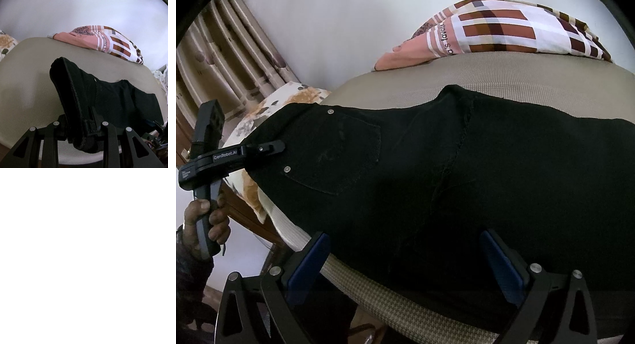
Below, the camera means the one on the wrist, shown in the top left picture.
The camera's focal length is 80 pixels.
Let me know the depth of the point at <129, 62>. Report lengths in cm. No need to be exact.

51

How far back from the lens is the bed at <21, 84>? Report lengths in cm. No need to be exact.

20

Nearer to camera: the point at <54, 119>, or the point at <144, 109>?

point at <54, 119>

Farther one, the point at <118, 85> or the point at <106, 74>?

point at <106, 74>

